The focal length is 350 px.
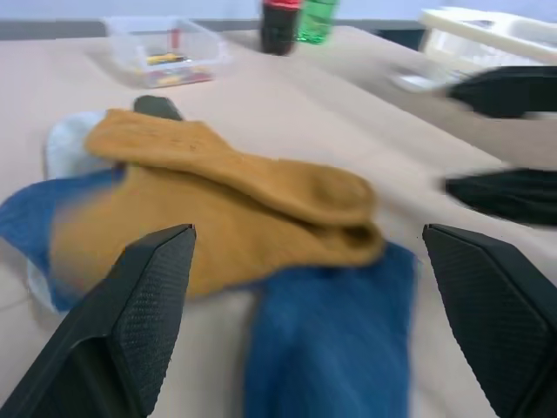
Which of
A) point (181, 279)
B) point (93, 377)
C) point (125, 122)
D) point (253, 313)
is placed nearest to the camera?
point (93, 377)

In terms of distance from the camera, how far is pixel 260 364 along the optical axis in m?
0.142

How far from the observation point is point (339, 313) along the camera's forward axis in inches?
6.43

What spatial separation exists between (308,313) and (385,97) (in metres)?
0.359

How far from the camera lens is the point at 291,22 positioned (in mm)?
494

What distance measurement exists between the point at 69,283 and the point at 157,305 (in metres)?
0.093

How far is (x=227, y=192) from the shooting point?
0.193 metres

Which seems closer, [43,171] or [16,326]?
[16,326]

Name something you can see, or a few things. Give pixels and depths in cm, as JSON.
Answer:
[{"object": "blue sock", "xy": [334, 334], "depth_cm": 15.1}]

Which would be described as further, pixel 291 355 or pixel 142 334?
pixel 291 355

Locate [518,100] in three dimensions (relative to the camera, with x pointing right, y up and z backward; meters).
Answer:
(0.119, 0.055, -0.167)

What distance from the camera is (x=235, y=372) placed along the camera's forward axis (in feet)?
0.473

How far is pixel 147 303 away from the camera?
68 mm

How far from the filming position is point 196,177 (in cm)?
19.6

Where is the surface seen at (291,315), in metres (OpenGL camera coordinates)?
(0.006, -0.049, -0.156)

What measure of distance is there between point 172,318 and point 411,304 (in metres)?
0.140

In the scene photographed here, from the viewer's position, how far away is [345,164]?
294 millimetres

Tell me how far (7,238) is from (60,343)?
12.4cm
